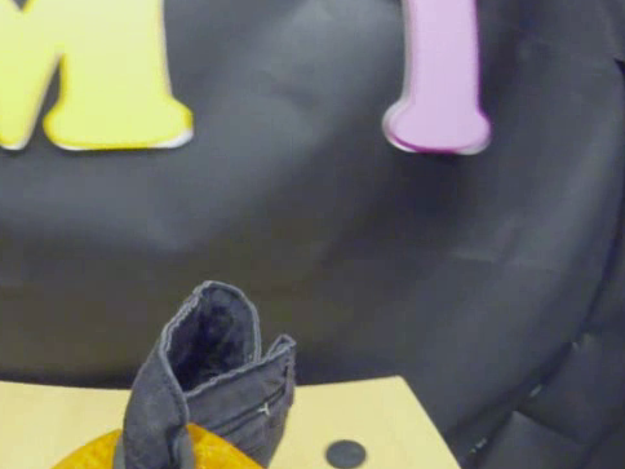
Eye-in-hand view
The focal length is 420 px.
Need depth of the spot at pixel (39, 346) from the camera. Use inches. Depth: 17.3 in.
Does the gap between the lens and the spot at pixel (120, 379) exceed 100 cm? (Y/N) N.
